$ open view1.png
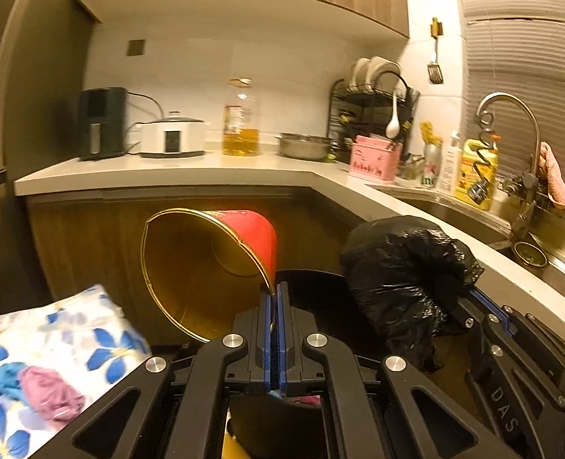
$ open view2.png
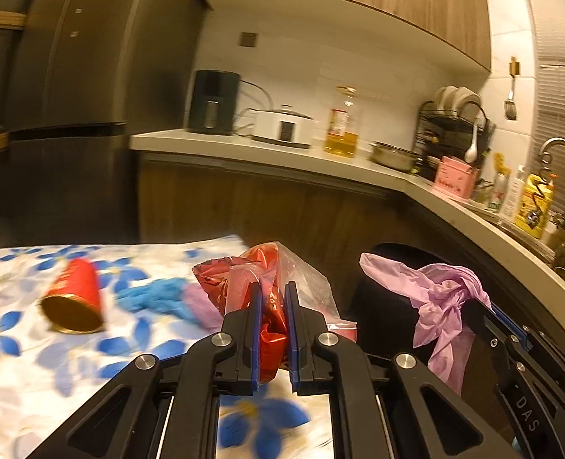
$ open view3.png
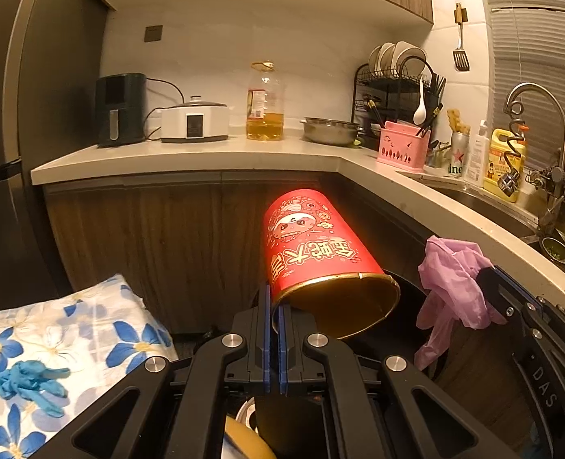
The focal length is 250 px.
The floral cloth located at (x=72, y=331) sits 0.24 m from the camera.
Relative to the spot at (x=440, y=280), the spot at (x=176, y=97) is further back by 0.84 m.
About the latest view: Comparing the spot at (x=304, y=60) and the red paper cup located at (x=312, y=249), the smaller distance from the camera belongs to the red paper cup located at (x=312, y=249).
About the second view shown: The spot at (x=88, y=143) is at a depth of 0.59 m.
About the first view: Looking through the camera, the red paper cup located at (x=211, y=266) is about 0.17 m away.
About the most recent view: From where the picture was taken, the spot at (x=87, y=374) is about 0.19 m away.
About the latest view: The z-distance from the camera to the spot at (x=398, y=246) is 0.50 m.
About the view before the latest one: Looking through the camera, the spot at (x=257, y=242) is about 0.91 m away.
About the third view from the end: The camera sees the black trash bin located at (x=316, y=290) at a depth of 0.37 m.
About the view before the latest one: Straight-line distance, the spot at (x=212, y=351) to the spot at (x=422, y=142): 1.57 m.
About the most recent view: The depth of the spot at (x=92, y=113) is 0.83 m.
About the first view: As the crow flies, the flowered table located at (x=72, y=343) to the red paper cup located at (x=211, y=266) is 0.29 m.
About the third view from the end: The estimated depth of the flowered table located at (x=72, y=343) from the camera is 0.23 m.
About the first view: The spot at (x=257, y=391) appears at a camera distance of 0.07 m.
